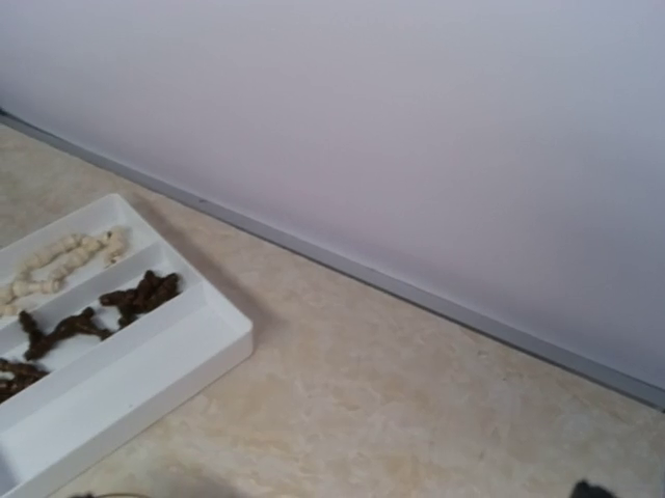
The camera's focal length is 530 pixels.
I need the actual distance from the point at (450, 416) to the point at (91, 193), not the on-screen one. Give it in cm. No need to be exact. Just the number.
51
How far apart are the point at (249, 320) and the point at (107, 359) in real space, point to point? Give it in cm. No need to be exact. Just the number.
14
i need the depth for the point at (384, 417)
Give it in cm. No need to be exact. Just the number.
44
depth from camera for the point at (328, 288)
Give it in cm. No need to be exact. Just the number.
55
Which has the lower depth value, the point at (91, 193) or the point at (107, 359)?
point at (107, 359)
